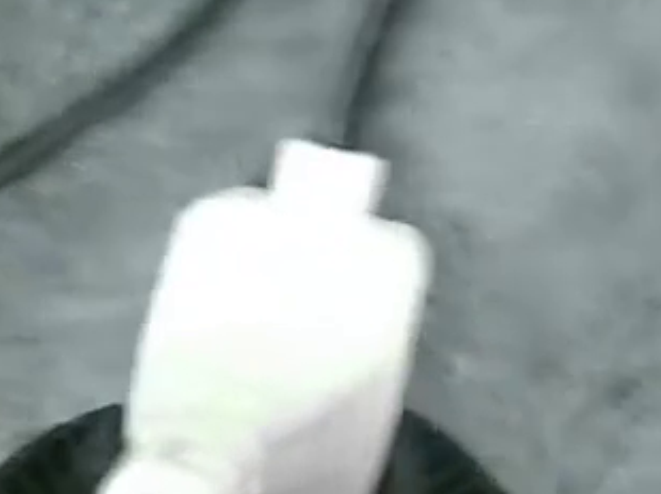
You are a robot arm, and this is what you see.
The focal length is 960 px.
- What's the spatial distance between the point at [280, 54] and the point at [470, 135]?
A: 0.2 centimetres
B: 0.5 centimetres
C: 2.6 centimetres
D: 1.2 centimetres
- C
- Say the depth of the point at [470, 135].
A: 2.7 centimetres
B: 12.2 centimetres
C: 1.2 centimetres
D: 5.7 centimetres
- B
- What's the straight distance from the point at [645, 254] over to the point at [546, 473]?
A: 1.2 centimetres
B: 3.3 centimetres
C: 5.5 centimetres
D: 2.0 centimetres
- B
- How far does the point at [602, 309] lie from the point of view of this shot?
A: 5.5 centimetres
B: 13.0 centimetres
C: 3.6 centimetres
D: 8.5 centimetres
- B
